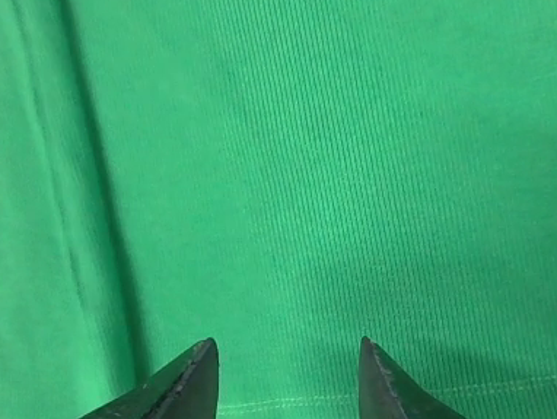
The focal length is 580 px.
Measured from the fingertips, the ribbed fabric at [283, 151] is 0.075 meters away.
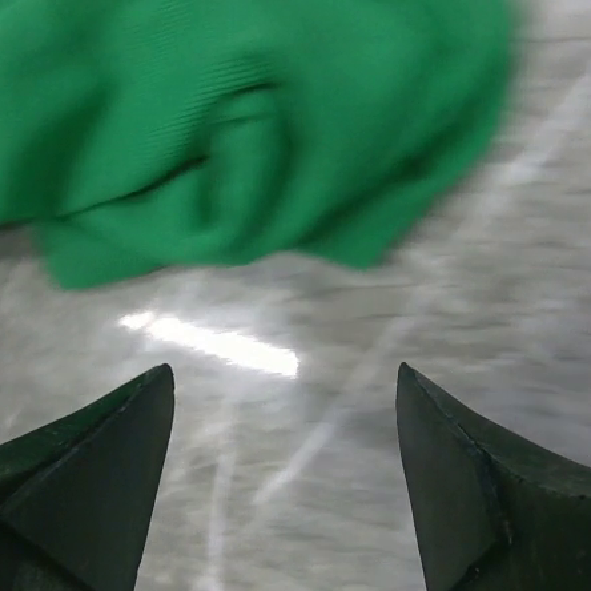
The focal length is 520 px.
Measured from the fingertips, the ribbed fabric at [155, 132] is 0.091 meters away.
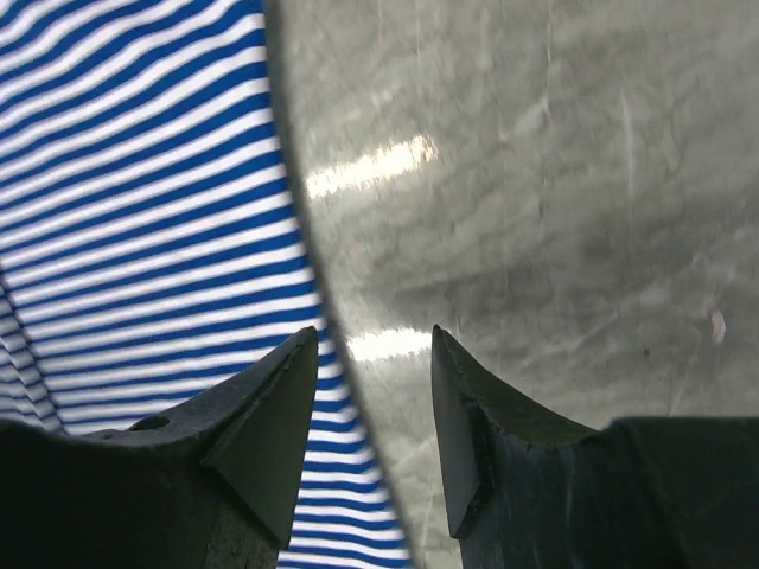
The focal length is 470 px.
Measured from the fingertips, the striped fabric at [157, 269] is 0.113 meters away.
